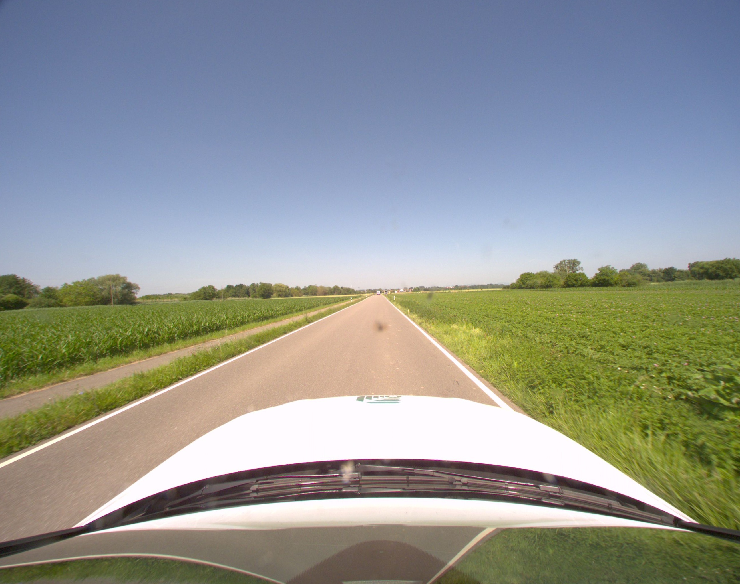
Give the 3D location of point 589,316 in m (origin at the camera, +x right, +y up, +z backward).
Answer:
(10.74, -1.31, -13.86)

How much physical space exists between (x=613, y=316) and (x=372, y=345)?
13.1 metres

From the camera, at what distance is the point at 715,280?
74636 mm

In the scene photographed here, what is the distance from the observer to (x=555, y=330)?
9490 mm

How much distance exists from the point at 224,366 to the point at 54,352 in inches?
261

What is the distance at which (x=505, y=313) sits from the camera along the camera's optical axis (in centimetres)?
1694

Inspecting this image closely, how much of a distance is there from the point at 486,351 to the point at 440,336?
3244 millimetres

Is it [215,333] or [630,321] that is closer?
[630,321]

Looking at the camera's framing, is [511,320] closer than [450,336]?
No

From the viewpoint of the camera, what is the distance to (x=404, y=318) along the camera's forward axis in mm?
16255

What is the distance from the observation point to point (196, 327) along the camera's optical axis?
46.3 feet

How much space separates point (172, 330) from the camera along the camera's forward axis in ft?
41.2

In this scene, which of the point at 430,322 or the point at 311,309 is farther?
the point at 311,309

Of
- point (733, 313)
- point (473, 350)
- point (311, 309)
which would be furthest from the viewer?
point (311, 309)

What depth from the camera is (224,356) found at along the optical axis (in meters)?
7.42

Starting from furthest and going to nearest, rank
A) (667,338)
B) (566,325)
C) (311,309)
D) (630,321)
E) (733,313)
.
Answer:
(311,309)
(733,313)
(630,321)
(566,325)
(667,338)

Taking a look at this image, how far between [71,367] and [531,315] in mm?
18270

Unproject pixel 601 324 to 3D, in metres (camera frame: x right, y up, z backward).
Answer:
(8.72, -1.31, -10.65)

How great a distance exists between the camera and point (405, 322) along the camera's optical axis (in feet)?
46.7

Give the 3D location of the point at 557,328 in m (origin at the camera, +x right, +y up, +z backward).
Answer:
(6.28, -1.30, -9.52)

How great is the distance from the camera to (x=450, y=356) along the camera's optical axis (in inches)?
258

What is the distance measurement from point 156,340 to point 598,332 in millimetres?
16695

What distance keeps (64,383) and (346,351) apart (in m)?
7.01
